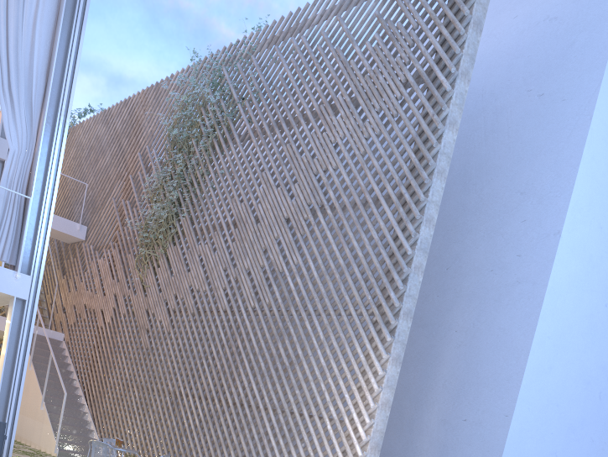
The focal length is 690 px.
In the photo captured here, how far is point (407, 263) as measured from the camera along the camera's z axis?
496 cm

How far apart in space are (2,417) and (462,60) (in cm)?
389

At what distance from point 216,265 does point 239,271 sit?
1.26 ft

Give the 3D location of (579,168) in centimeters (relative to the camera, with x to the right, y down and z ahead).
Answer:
(187, -36, 534)

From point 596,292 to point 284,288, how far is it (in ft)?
7.63

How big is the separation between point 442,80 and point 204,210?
2701mm

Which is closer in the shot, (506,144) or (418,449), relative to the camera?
(418,449)

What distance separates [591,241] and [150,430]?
4152 millimetres

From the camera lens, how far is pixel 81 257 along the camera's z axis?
929 cm

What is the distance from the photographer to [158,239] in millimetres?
7626

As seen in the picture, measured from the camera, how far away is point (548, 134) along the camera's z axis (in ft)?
18.7

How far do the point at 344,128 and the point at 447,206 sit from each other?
113 cm

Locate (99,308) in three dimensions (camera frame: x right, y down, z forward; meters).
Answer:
(-2.36, 0.84, 8.33)

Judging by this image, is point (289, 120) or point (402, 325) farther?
point (289, 120)

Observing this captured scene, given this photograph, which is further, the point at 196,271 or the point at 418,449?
the point at 196,271

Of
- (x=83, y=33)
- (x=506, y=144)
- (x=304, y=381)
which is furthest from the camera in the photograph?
(x=506, y=144)

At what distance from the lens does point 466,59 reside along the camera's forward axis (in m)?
5.32

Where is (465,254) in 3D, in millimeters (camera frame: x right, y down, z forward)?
(1276, 195, 5912)

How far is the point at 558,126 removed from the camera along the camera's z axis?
18.6 feet

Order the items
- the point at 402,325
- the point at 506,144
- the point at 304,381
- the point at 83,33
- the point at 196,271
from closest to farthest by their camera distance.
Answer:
the point at 402,325, the point at 304,381, the point at 83,33, the point at 506,144, the point at 196,271

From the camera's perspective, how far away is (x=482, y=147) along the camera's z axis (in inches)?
246

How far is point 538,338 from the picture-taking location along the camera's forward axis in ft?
16.5

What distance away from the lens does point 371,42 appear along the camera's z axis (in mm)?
6051
